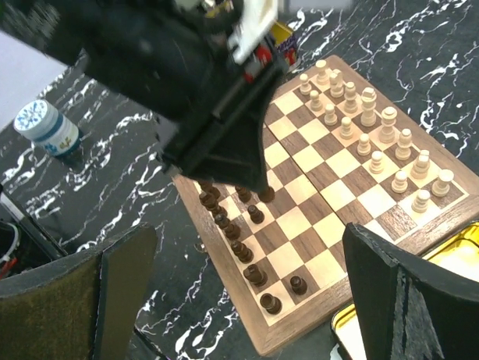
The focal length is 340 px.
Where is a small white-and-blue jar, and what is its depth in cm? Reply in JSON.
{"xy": [42, 124], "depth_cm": 51.4}
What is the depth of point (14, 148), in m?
0.609
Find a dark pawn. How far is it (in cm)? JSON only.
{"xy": [256, 214], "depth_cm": 37.5}
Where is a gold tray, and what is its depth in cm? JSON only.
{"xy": [477, 254], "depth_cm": 33.1}
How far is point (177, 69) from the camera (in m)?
0.174
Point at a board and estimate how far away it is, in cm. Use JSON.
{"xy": [331, 195], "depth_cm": 37.9}
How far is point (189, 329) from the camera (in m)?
0.375
